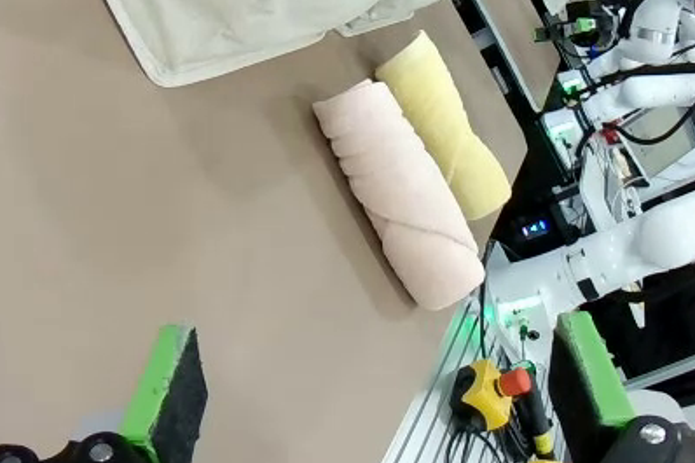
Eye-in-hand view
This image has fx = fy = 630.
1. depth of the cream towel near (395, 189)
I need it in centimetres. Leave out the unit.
54
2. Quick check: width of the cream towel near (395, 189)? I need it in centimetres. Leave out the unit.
7
